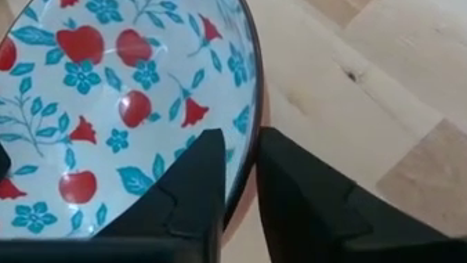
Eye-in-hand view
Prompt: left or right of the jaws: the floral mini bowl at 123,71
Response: From what I can see, left.

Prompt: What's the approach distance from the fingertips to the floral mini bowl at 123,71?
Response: Looks like 0.061 m.

